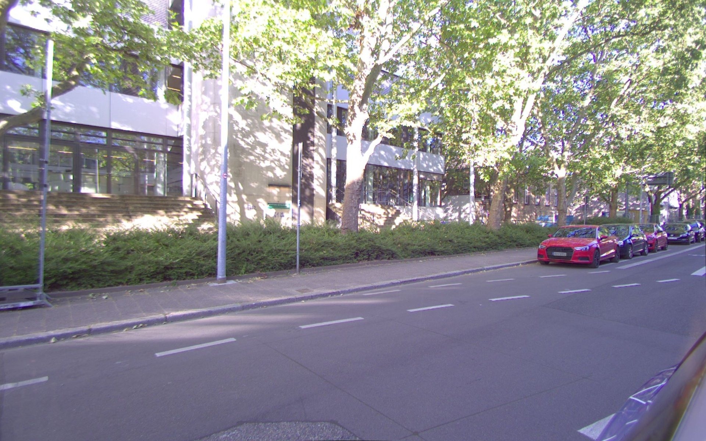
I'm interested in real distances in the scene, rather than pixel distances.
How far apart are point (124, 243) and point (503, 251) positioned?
13919mm

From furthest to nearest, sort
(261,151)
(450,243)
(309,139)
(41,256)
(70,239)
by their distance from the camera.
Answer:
(309,139)
(261,151)
(450,243)
(70,239)
(41,256)

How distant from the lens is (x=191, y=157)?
17493 mm

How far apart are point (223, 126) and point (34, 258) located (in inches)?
161

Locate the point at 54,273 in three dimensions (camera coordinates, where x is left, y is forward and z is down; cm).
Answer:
(512, 637, 96)

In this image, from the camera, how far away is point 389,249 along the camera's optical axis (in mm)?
11706

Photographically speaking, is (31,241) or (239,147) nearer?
(31,241)

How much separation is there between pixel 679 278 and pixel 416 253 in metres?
6.97

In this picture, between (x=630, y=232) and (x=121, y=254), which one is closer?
(x=121, y=254)

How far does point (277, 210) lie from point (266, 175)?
1744 mm

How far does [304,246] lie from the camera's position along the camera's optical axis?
9987 millimetres

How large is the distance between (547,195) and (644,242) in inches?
1709

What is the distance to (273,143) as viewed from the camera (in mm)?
17890

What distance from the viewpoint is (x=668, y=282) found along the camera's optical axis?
8843 millimetres

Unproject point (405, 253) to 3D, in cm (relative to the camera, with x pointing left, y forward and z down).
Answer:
(-195, 1242, 122)

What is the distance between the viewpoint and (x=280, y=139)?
18.1 m

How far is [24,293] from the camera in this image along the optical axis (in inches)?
221

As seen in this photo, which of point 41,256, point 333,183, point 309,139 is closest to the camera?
point 41,256

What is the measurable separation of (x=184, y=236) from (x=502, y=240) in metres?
13.1

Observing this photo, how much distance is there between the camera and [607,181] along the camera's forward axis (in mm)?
28493

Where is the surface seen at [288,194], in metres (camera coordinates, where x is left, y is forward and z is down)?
(3.01, 18.41, -1.05)

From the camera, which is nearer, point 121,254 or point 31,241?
point 31,241

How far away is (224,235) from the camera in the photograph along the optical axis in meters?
9.13
